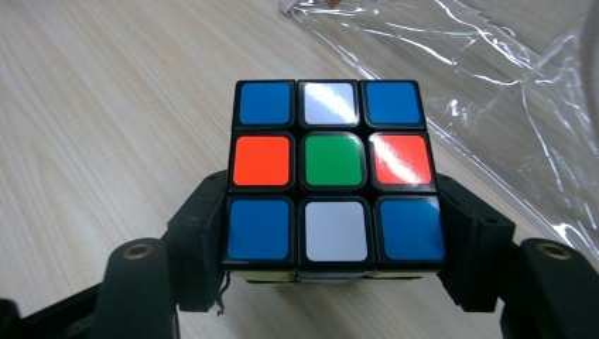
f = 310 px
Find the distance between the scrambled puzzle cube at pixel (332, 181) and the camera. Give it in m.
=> Somewhere near 0.071 metres.
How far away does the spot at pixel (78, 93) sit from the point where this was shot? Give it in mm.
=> Looks like 177 millimetres.
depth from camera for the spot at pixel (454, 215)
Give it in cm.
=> About 6.9 centimetres from the camera.
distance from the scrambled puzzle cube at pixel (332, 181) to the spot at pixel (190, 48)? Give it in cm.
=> Best guess: 16.4 centimetres.
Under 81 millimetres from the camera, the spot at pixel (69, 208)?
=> Nope.
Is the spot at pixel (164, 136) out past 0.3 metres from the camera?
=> Nope.
